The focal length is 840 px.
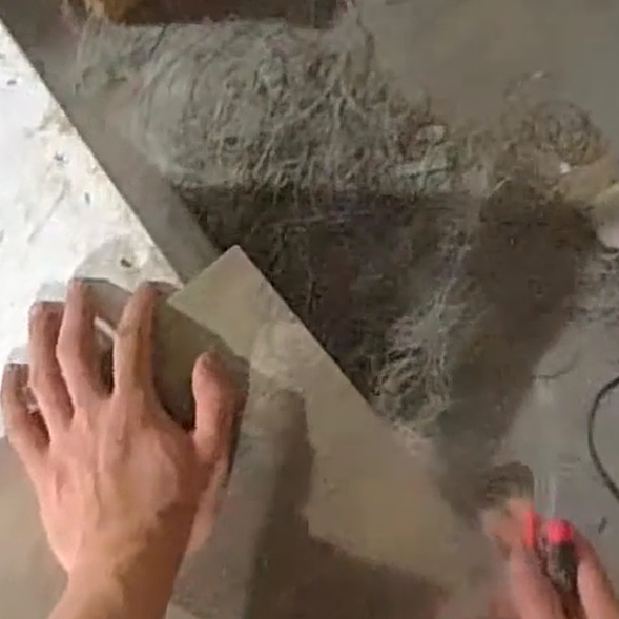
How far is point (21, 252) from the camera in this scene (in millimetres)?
539

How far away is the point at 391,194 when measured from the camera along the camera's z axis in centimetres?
131.4

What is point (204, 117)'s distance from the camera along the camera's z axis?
130.4 cm

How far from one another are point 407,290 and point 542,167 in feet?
0.986

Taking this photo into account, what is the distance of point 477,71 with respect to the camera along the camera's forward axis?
1.372 metres

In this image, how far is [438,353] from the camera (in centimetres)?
131.8

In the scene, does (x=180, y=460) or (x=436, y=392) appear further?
(x=436, y=392)

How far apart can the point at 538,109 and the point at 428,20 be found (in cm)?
23.9

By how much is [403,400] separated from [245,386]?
834 mm

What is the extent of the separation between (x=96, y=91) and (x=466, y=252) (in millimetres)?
653

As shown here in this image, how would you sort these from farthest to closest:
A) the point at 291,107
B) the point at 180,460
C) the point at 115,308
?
the point at 291,107
the point at 115,308
the point at 180,460

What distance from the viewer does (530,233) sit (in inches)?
52.58

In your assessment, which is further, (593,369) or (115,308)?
(593,369)

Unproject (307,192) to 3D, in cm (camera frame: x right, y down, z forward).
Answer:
(-0.2, -18.3, 129.2)

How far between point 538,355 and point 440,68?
502 millimetres

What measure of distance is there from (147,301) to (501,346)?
92.9 cm

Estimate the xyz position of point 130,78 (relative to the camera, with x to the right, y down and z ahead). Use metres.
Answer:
(-0.293, -0.379, 1.345)

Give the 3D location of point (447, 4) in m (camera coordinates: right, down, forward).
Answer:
(0.232, -0.510, 1.338)

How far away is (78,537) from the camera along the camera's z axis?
1.643ft

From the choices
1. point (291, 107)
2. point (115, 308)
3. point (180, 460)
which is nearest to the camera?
point (180, 460)

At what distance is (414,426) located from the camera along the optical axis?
1316 millimetres

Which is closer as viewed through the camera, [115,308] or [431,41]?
[115,308]

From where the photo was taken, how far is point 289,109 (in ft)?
4.249
